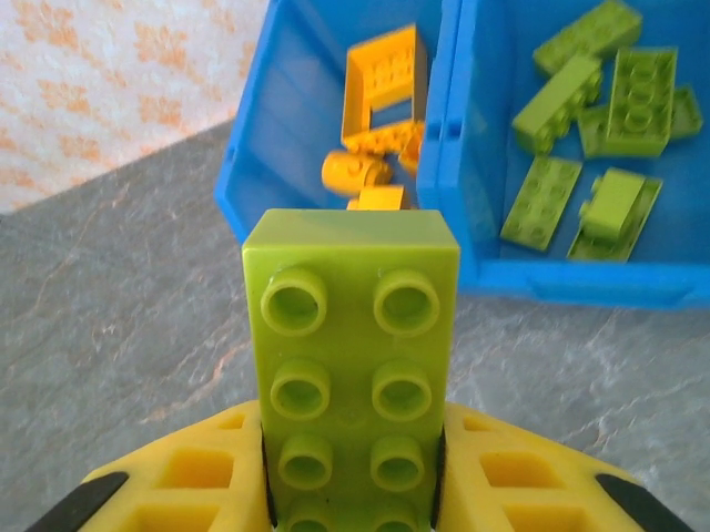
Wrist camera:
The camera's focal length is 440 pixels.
The camera depth at pixel <545, 249> is eleven inches.
The camera depth at the blue bin at pixel <448, 125> is nine inches.
The camera depth at the lime green studded brick at pixel <353, 367> is three inches.
The camera depth at pixel <107, 336> is eighteen inches.
The camera depth at pixel <489, 346> is eleven inches.
The camera depth at pixel <477, 285> is ten inches.
